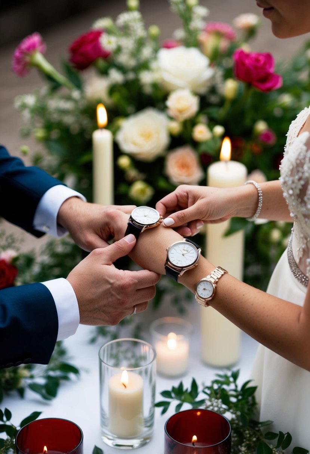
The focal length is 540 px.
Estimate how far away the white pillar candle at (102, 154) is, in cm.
129.6
